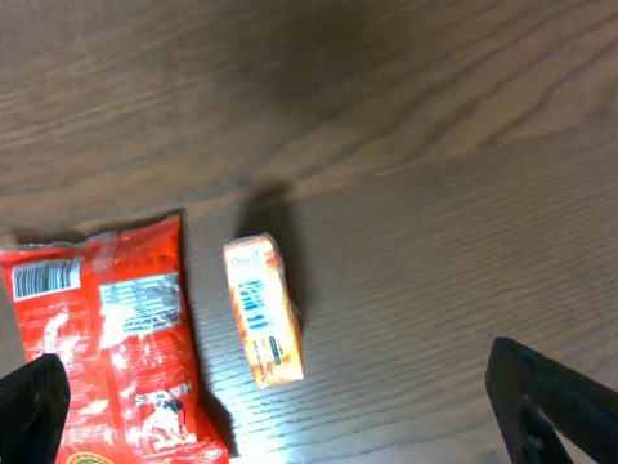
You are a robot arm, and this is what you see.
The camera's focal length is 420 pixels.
Is distance camera to the spot at (151, 346) smaller than 50 centimetres?
yep
Looking at this photo, what's the depth of the spot at (161, 151)? A rough figure will do.
25 centimetres
In this picture, how far from the camera is the spot at (449, 358)? A rough figure will do.
27 centimetres
Need depth of the spot at (536, 111) from the camera. A rough figure will do.
27 centimetres
